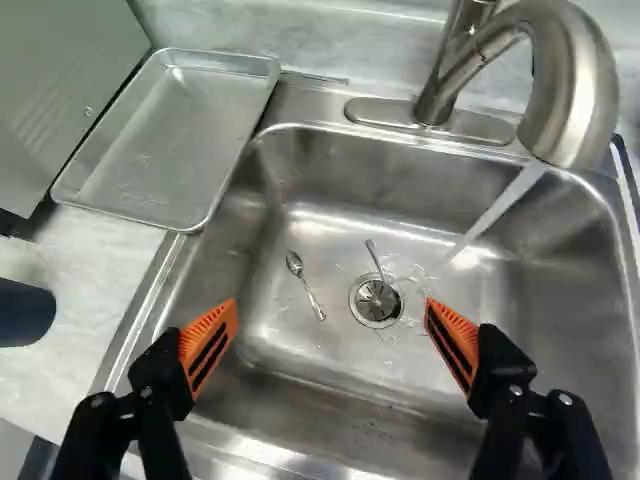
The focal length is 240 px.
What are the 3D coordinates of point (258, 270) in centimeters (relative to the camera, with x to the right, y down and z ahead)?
(-14.6, 3.8, 48.8)

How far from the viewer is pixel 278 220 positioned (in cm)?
51.6

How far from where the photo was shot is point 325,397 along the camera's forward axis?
414 mm

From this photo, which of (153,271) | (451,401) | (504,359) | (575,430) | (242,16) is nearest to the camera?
(575,430)

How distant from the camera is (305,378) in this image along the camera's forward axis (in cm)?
44.5

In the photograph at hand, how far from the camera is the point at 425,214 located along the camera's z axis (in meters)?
0.487

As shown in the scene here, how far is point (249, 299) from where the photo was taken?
47.3 cm

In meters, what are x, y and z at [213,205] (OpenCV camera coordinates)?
(-0.145, -0.058, 0.297)

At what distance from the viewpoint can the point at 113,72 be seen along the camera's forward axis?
351mm

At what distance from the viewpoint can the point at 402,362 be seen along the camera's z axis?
0.457 metres

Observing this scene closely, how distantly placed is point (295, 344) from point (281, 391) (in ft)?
0.284

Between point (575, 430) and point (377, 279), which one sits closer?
point (575, 430)

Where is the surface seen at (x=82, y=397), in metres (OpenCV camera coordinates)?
(-0.281, 0.165, 0.261)

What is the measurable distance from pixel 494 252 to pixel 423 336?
0.227 m

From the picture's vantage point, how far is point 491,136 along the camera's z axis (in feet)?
1.174

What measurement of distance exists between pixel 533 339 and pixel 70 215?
741mm

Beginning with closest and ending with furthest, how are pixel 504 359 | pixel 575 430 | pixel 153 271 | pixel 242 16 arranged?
pixel 575 430 < pixel 504 359 < pixel 153 271 < pixel 242 16

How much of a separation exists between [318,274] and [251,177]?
0.238 m

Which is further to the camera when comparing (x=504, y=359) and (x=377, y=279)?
(x=377, y=279)

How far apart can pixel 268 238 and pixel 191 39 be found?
0.374 meters

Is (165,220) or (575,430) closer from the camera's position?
(575,430)

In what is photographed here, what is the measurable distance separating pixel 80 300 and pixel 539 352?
0.663m

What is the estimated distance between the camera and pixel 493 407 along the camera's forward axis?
0.319 ft
